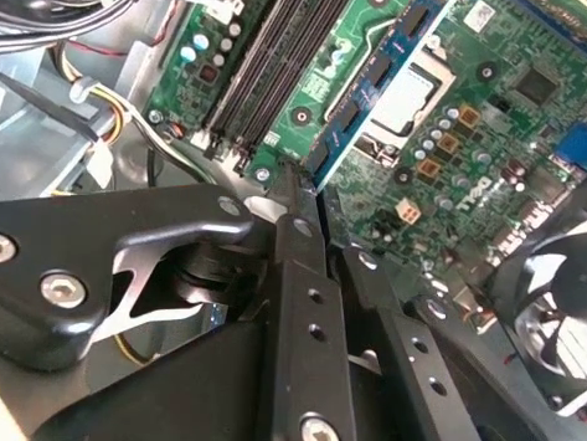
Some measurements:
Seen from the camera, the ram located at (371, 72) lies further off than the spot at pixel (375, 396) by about 79 mm.
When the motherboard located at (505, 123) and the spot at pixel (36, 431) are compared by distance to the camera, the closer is the spot at pixel (36, 431).
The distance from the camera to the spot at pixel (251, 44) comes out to 256 mm.
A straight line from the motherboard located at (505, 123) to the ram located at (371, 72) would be 163 mm long.
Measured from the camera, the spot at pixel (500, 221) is 329 mm away.
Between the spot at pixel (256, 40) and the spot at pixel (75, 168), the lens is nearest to the spot at pixel (75, 168).
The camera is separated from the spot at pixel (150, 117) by 281 mm.
